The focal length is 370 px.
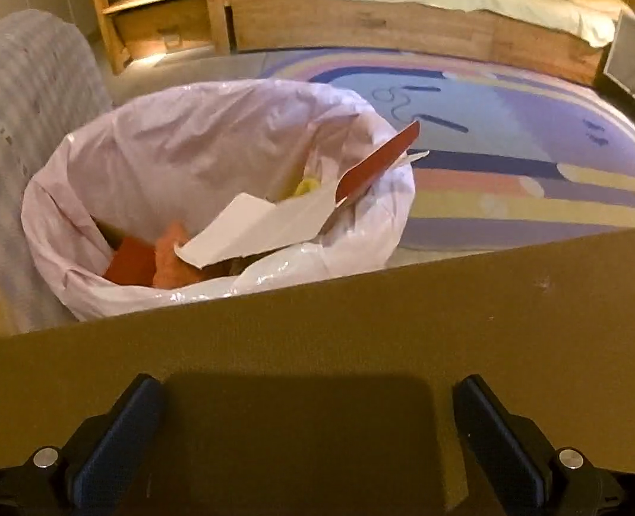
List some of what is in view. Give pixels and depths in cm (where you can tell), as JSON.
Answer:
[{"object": "pale pink bag", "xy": [162, 155], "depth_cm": 33.5}, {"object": "red card", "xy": [376, 164]}, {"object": "colourful rug", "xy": [512, 155], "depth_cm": 72.7}]

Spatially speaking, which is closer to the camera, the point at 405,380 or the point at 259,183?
the point at 405,380

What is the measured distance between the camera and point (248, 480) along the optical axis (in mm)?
96

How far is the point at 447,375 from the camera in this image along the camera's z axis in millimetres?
119

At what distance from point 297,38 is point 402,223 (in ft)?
3.873

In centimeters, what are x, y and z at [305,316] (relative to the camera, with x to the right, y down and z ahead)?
(-0.5, 2.2, 13.6)

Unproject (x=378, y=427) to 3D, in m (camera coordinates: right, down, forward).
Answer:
(0.020, 0.054, 0.107)

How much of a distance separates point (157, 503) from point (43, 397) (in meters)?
0.068

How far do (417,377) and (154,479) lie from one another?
0.314 feet

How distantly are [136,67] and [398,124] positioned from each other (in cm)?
105.7

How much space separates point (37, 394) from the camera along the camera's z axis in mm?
110

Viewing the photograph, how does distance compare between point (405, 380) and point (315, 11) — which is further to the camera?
point (315, 11)

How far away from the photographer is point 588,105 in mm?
1002

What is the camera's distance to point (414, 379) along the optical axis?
118 millimetres

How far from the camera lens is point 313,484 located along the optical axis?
0.313 feet

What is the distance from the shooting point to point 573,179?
0.690 meters

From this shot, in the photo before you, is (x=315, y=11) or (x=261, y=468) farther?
(x=315, y=11)

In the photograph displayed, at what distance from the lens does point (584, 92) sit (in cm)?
108.9
